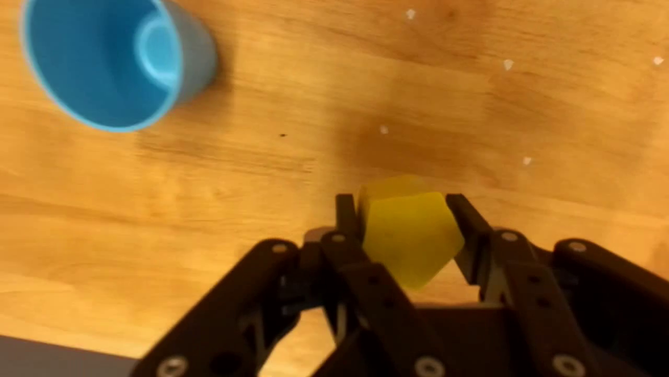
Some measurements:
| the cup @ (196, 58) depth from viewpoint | 21.9 centimeters |
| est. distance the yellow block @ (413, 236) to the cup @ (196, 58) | 16.1 centimeters |
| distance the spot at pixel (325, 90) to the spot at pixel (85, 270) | 26.4 centimeters |
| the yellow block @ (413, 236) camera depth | 14.3 centimeters |
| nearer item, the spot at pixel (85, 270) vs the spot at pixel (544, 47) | The spot at pixel (544, 47) |
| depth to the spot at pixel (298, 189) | 30.1 centimeters |
